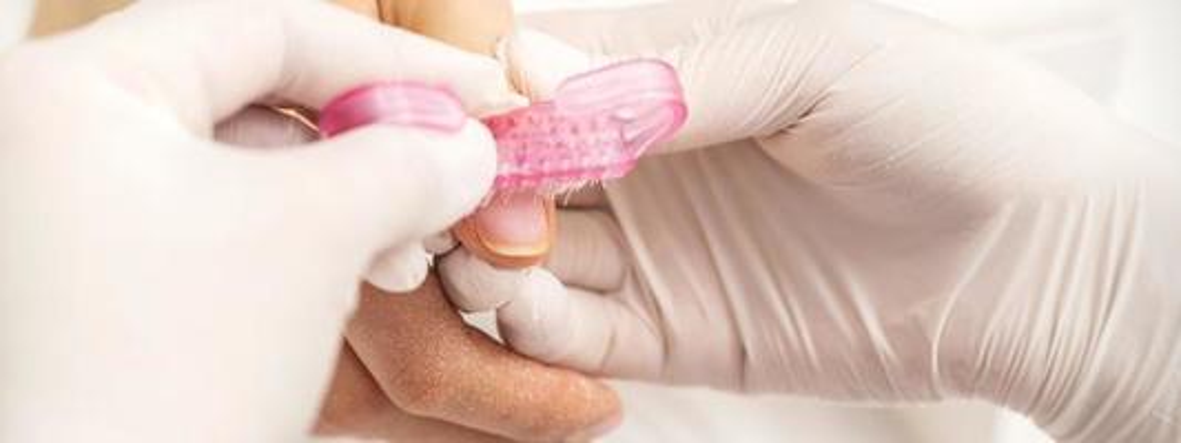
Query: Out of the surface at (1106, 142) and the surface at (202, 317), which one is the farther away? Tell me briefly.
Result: The surface at (1106, 142) is further away.
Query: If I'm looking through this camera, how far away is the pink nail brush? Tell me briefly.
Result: I'd say 14.9 in.
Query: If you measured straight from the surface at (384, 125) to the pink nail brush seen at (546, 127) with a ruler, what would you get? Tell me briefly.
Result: Somewhere around 1.7 in.
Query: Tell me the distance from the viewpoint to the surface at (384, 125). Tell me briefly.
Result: Maybe 13.7 in.
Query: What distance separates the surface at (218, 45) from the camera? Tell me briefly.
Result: Maybe 13.5 in.
